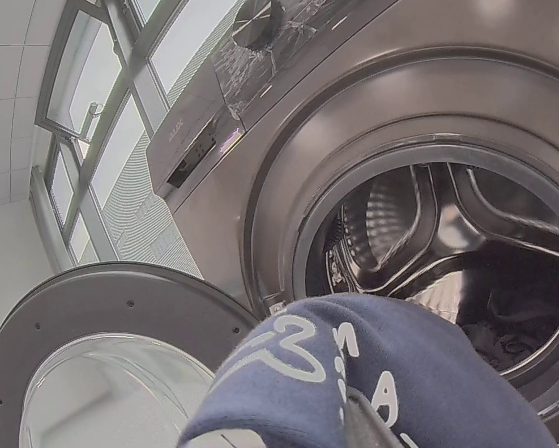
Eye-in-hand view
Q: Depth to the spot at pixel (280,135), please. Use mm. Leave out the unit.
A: 301
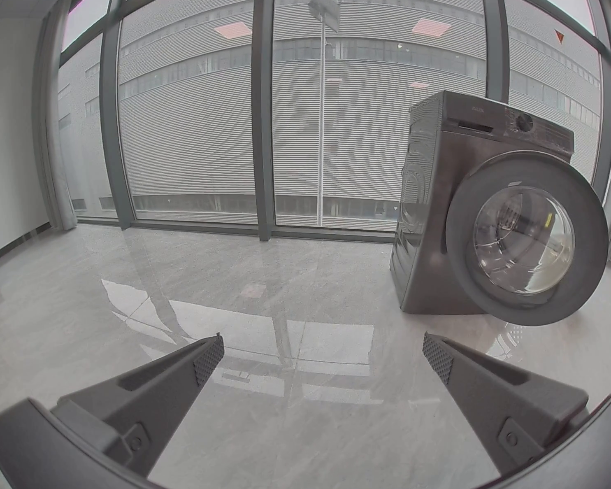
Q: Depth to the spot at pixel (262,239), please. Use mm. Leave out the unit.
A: 1474
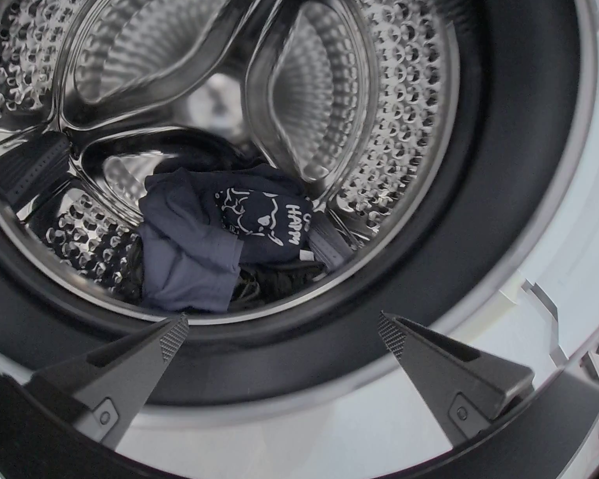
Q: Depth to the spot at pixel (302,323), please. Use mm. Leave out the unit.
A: 163
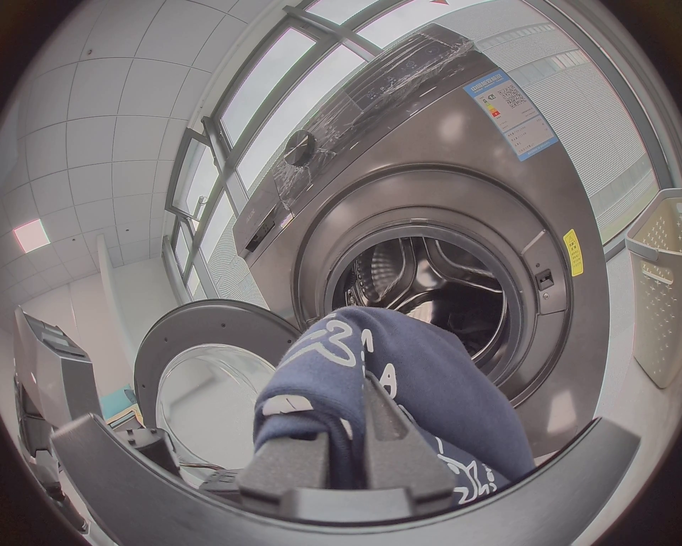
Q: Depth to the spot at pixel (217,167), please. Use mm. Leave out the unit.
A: 1424
